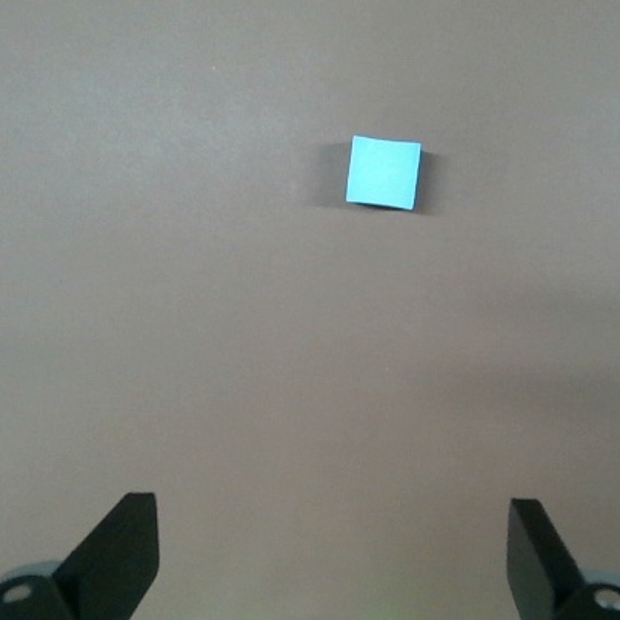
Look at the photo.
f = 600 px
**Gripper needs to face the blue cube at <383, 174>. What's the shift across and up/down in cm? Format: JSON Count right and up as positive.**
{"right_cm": 2.1, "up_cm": 14.8}

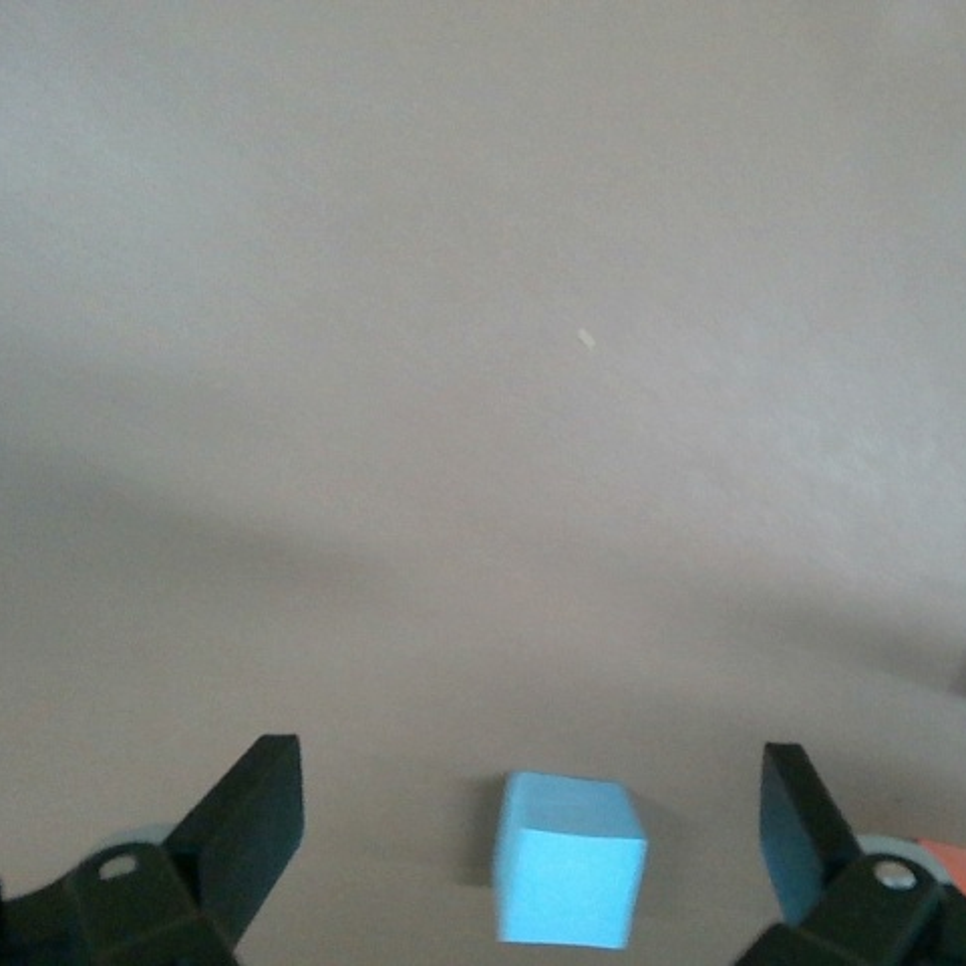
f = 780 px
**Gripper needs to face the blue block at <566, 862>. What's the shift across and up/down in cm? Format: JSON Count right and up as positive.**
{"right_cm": 0.3, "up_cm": -12.7}

